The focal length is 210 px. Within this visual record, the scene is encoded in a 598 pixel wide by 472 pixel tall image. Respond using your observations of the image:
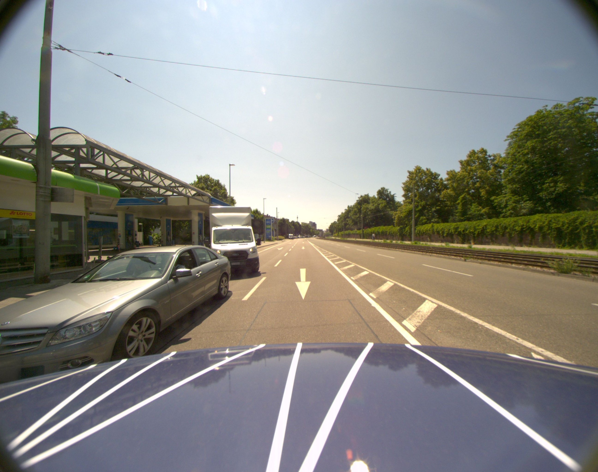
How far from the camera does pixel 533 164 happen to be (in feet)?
68.7

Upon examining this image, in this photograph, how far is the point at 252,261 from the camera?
855cm

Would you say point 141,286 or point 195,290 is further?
point 195,290

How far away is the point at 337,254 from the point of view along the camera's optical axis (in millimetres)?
17941

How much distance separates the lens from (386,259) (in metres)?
13.9

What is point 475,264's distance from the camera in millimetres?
10958

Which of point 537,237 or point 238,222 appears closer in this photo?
point 238,222

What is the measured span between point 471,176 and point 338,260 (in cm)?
3540

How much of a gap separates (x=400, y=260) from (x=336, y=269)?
17.7 ft

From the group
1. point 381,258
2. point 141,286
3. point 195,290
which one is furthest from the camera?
point 381,258

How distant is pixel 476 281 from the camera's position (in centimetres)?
739

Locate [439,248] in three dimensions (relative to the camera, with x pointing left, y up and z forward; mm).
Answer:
(-15260, -1074, 22936)

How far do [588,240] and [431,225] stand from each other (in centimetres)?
1889

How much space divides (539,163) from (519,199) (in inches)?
142

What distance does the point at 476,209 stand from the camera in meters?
33.2

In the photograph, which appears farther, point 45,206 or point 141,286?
point 45,206

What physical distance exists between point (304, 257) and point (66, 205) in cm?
1266

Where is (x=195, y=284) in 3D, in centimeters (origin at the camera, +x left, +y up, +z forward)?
(205, -90, 412)

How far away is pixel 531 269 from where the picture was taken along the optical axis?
9729 millimetres

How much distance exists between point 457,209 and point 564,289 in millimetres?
36747

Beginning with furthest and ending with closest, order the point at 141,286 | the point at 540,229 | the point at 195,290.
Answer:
the point at 540,229 > the point at 195,290 > the point at 141,286

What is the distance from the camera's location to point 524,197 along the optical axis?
23.3 meters

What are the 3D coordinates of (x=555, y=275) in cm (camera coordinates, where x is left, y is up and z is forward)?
(-948, -137, 780)
